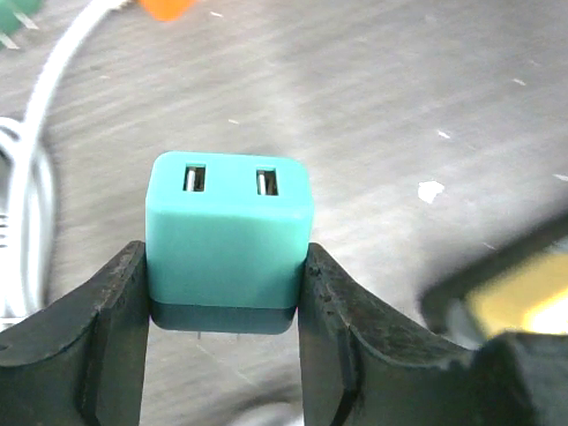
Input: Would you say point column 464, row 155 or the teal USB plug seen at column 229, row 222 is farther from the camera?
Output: Point column 464, row 155
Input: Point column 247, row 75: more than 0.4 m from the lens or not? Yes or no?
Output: No
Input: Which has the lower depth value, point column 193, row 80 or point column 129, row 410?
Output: Point column 129, row 410
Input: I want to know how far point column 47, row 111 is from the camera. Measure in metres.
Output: 0.227 m
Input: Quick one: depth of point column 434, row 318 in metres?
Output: 0.234 m
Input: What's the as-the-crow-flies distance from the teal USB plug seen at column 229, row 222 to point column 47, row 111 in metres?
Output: 0.159 m
